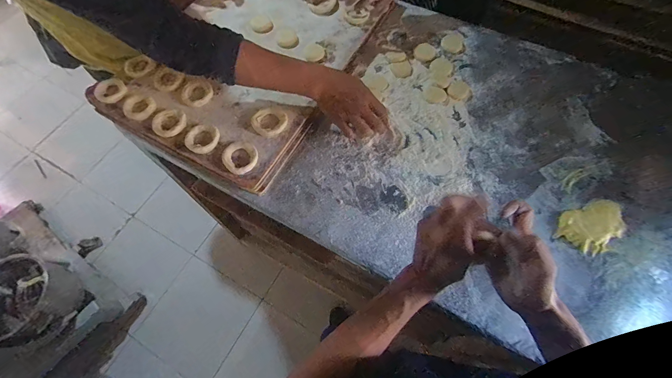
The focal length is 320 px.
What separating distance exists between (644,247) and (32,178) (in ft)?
8.46

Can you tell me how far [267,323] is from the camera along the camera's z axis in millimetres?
1420

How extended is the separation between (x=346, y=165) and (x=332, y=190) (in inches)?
2.42

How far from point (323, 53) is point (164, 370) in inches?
57.20

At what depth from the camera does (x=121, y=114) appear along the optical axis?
2.158ft

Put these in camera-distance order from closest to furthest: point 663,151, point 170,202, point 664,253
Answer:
point 664,253
point 663,151
point 170,202

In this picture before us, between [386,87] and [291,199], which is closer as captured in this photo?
[291,199]

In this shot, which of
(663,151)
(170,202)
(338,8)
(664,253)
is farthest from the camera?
(170,202)

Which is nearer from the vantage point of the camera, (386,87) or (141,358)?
(386,87)

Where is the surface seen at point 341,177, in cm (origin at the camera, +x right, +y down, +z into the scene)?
(1.0, -2.2, 61.8)

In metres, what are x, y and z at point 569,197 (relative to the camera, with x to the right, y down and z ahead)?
(0.428, 0.015, 0.586)

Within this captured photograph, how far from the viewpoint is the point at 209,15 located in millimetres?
770

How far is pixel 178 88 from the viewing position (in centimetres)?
67.5

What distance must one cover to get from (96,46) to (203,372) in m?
1.27

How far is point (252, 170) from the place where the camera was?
0.59 meters

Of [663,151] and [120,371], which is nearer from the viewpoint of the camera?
[663,151]

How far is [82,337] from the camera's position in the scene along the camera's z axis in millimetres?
1280

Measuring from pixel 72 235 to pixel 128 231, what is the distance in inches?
11.86

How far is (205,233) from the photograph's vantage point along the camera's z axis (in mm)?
1610

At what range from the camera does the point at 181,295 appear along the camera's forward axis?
58.43 inches

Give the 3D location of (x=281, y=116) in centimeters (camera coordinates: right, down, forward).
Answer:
(-10.7, -14.2, 63.1)

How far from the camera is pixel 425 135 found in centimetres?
64.9

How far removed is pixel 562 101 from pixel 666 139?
0.593 ft
